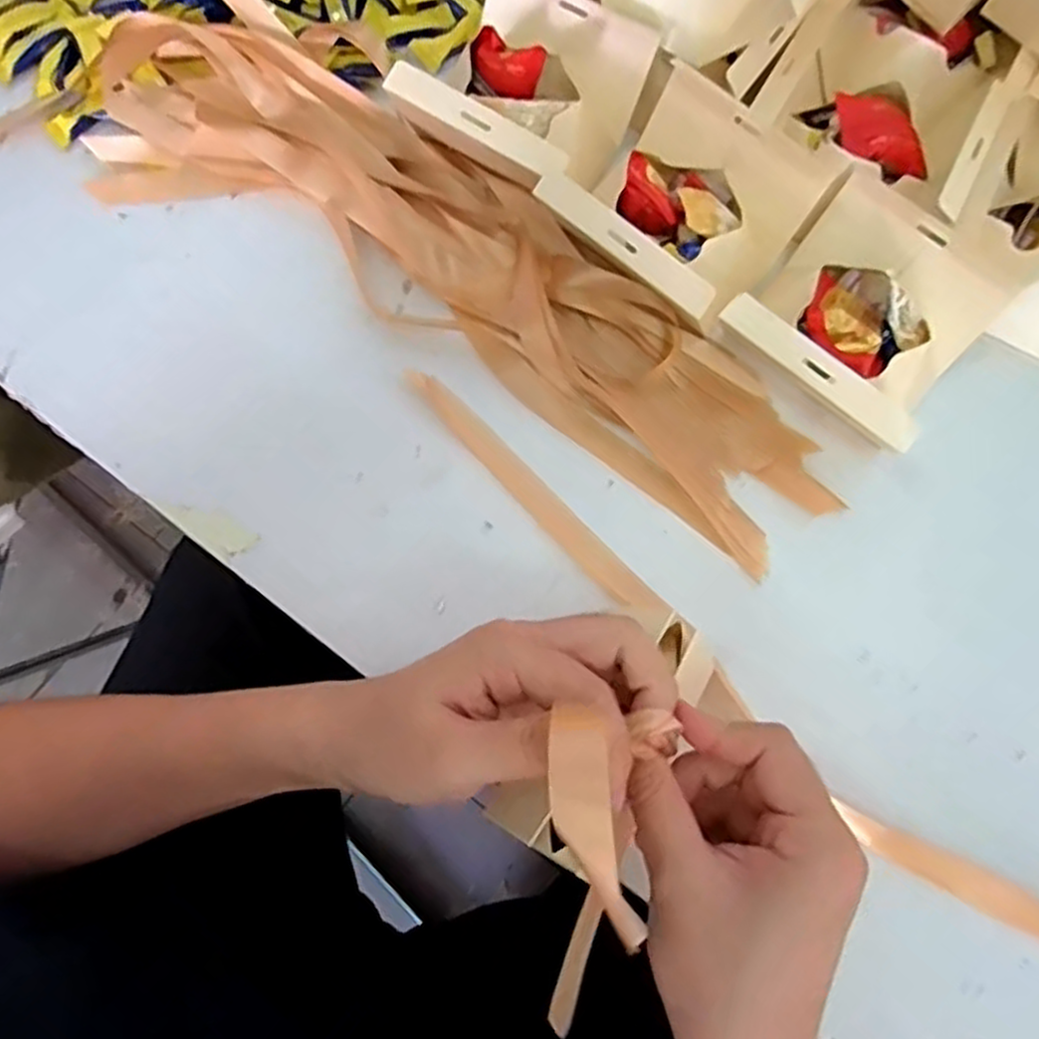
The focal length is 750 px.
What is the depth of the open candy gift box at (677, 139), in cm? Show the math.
Endpoints: (540, 179), (721, 312)
True size ≈ 14.4 cm
Size in pixels = sqrt((721 - 540)^2 + (312 - 179)^2) = 225 px
Distance = focal length * true size / size in pixels = 750 * 14.4 / 225 = 48.0 cm
